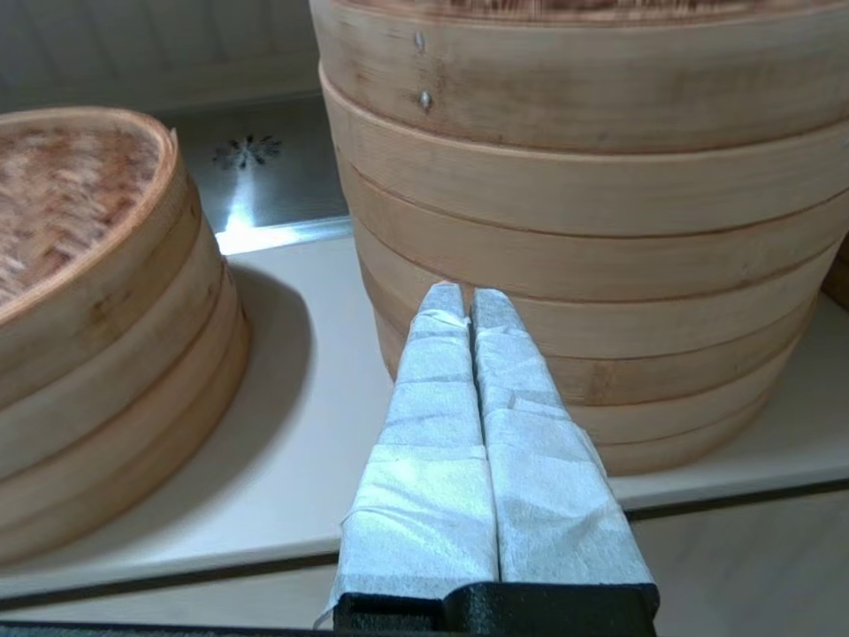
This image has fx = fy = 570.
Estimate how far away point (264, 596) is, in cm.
34.0
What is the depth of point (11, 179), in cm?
32.6
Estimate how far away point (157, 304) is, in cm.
29.8
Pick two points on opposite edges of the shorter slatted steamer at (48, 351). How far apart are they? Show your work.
Real size ≈ 27.9 cm
Edges: (48, 110), (48, 548)
Apparent size = 548 - 110 = 438 px
